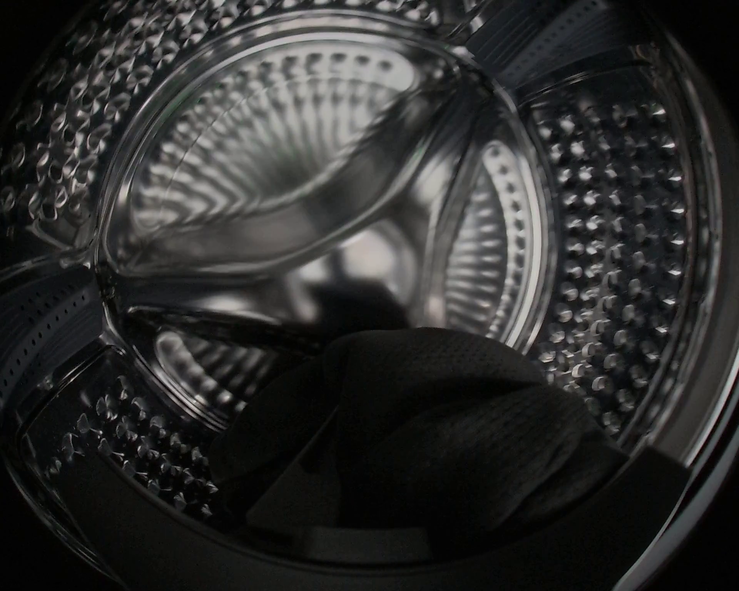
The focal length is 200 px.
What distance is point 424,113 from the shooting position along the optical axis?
11.8cm

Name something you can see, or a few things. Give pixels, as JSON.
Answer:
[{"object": "black garment", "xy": [432, 438]}, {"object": "drum", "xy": [324, 154]}]
